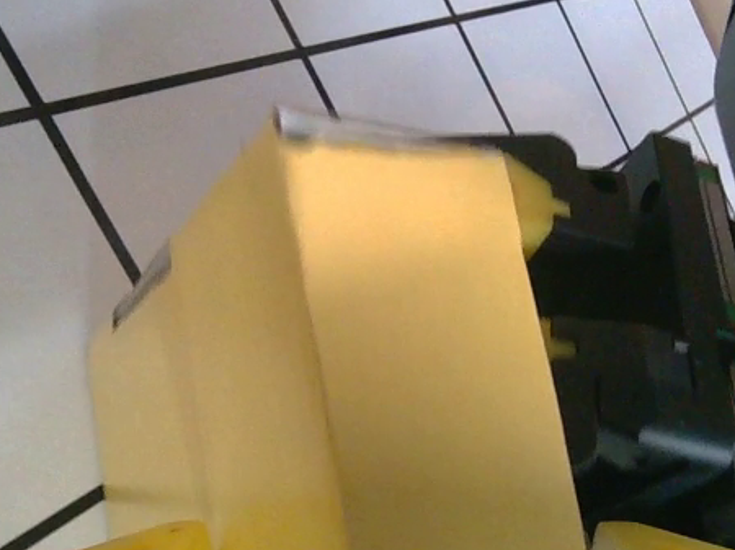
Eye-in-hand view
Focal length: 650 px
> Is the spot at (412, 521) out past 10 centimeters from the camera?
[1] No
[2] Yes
[1]
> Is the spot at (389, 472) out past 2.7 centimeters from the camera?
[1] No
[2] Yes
[2]
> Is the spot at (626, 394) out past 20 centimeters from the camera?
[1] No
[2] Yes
[1]
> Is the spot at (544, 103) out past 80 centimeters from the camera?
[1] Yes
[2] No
[2]
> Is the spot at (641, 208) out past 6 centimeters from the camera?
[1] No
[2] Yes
[2]
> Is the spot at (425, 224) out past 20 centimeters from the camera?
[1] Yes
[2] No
[2]
